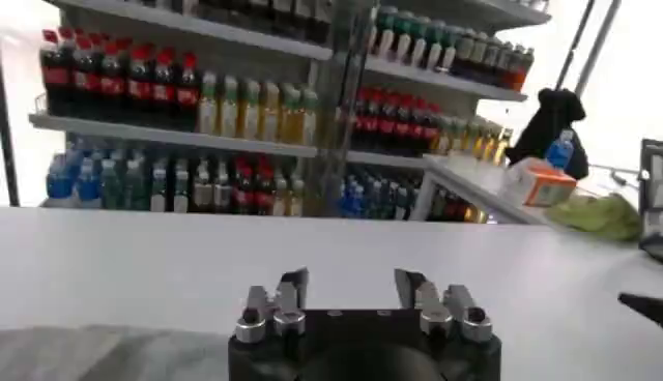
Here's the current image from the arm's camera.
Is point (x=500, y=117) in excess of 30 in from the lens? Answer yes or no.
Yes.

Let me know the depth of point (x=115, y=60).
103.9 cm.

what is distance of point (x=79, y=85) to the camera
101.7 cm.

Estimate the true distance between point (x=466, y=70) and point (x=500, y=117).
41.8 cm.

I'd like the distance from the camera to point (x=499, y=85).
156.0 cm.

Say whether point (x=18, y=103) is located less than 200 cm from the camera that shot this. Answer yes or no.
Yes.

